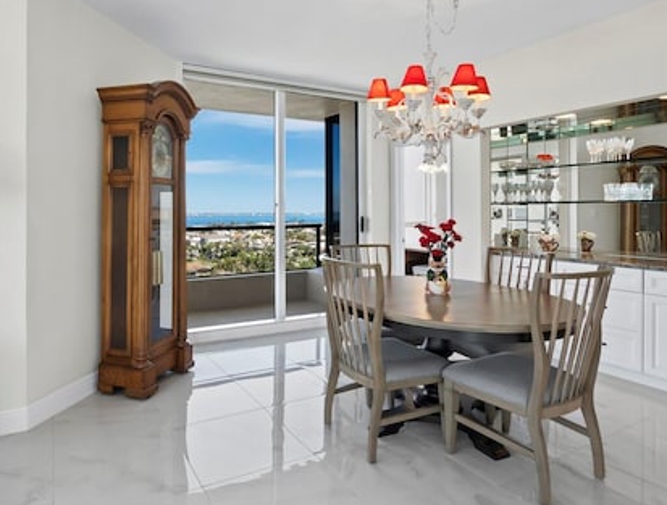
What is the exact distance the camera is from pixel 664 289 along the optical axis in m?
3.59

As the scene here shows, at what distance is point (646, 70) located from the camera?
11.9 ft

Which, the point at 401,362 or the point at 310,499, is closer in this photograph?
the point at 310,499

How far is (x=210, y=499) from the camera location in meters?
2.13

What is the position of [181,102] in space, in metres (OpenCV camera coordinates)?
(-1.12, -1.11, 3.37)

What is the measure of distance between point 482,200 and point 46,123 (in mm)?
3841

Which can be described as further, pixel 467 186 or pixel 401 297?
pixel 467 186

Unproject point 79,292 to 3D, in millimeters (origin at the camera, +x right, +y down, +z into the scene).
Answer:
(-1652, 260, 3004)

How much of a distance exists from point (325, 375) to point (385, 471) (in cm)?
135

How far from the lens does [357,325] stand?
8.48ft

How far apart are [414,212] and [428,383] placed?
3765mm

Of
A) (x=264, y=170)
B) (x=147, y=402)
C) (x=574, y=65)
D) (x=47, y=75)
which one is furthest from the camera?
(x=264, y=170)

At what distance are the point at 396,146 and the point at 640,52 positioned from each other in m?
2.42

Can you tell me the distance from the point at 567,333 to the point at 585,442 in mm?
911

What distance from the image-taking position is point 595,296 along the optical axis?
222 centimetres

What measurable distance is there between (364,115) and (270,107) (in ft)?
3.78

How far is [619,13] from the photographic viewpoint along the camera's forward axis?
11.1 feet

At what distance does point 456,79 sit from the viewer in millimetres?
2691

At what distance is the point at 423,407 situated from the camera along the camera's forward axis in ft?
9.57

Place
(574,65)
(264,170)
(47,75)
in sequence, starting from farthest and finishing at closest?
1. (264,170)
2. (574,65)
3. (47,75)

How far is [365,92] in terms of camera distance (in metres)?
5.35

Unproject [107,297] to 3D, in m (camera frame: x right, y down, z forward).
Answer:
(-1.51, 0.30, 3.10)
